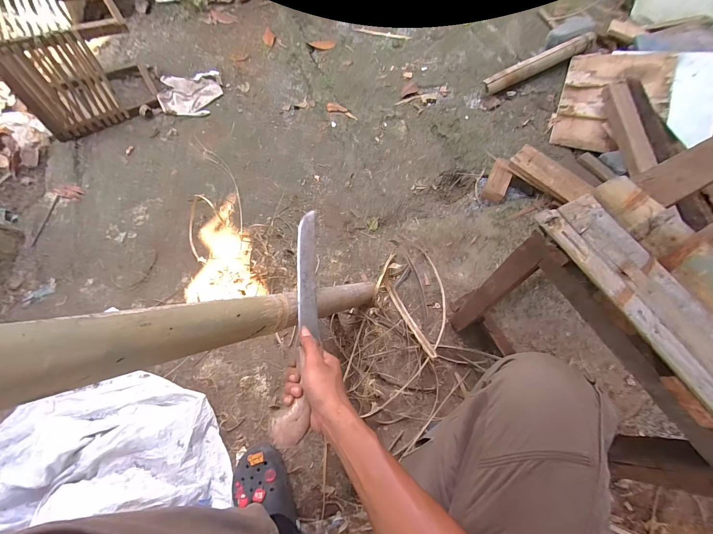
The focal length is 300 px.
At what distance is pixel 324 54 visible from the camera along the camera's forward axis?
1.30 meters

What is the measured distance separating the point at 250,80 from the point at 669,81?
1.56 meters

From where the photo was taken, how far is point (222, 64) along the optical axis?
1.30 m

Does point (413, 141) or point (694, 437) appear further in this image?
point (413, 141)

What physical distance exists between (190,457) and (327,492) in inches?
11.41

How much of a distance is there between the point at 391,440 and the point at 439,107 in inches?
44.62

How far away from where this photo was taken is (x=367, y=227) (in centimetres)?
92.3

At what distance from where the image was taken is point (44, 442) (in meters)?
0.58

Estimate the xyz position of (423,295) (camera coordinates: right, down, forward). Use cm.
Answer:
(17.5, 7.4, 79.9)

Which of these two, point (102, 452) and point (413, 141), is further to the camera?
point (413, 141)

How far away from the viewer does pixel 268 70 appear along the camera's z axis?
50.12 inches

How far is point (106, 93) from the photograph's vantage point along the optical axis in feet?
3.46

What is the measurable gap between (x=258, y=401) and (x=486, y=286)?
559 millimetres

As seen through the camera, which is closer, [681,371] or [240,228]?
[681,371]

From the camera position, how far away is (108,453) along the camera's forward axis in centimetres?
58.8

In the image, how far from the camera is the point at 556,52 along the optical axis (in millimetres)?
1198

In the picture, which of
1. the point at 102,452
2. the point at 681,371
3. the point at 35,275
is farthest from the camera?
the point at 35,275

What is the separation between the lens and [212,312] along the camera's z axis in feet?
1.08

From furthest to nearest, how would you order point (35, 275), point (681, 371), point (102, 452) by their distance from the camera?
1. point (35, 275)
2. point (102, 452)
3. point (681, 371)

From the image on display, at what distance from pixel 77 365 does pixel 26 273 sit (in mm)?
961

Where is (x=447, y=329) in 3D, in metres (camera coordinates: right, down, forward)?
(0.229, 0.157, 0.769)

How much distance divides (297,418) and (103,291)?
0.76 m

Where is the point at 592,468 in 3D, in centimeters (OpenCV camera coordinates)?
(23.3, 19.9, 30.0)
